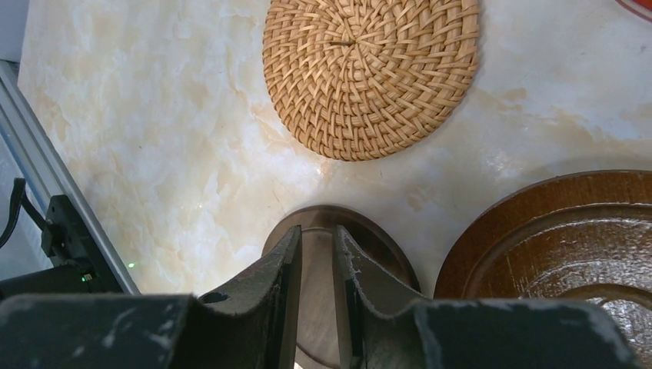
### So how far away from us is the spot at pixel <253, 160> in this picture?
About 7 in.

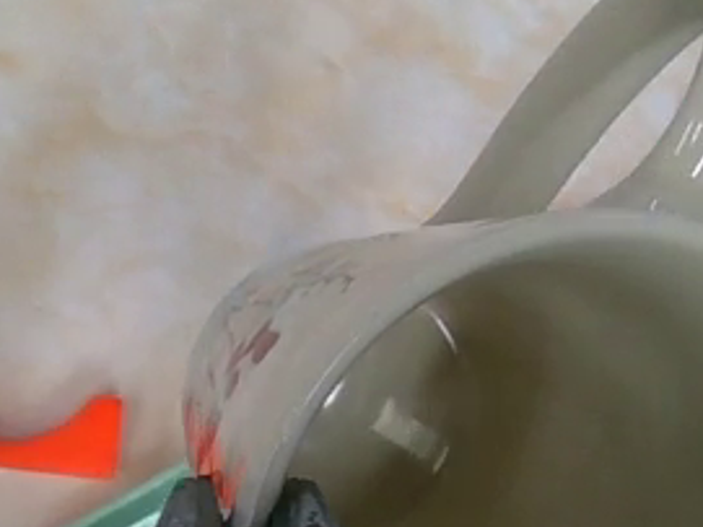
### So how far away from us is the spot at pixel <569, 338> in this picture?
About 7 in.

